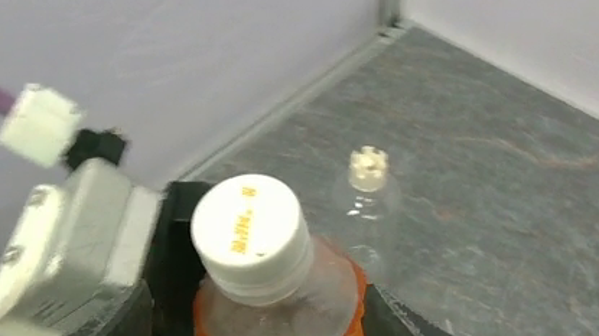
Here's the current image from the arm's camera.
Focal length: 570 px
Left/right direction to push the white cap @ [251, 238] to the bottle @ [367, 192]: right.
Pushing the bottle to the white cap @ [251, 238] moves it, in depth from the camera, closer
